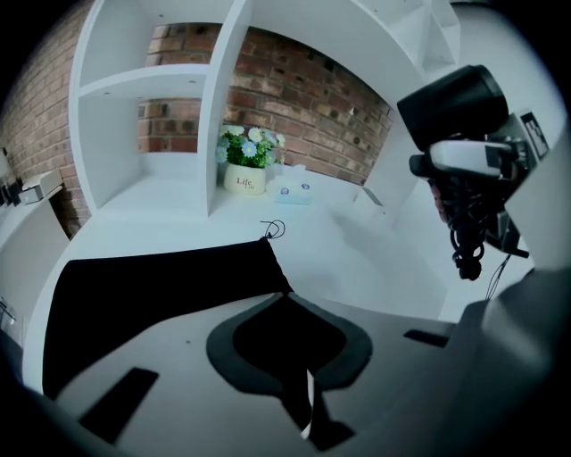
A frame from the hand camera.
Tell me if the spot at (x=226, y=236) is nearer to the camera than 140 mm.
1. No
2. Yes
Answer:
1.
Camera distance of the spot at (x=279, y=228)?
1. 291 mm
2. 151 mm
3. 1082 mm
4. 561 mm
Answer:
1.
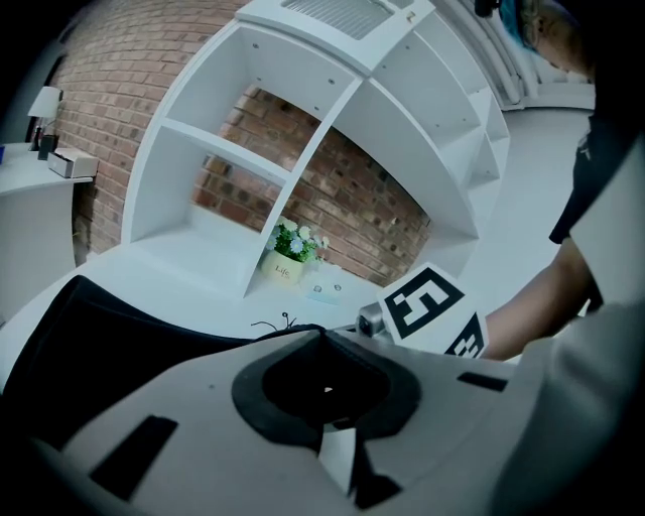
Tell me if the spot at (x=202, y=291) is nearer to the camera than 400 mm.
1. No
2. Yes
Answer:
2.
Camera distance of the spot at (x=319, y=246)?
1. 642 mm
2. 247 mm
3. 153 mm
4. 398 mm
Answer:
4.
